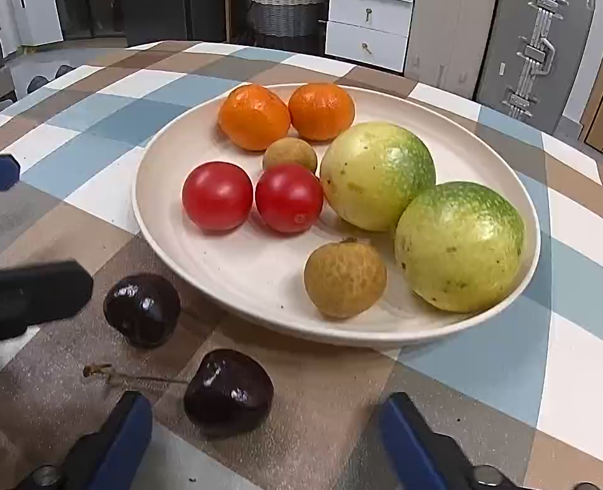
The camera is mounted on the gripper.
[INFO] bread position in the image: not in this picture
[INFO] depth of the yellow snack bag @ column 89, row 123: yellow snack bag not visible
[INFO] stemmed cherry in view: 1
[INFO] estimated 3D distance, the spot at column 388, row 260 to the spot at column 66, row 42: 3467mm
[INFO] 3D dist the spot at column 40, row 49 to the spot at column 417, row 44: 3125mm
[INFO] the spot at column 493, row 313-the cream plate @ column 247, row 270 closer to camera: the spot at column 493, row 313
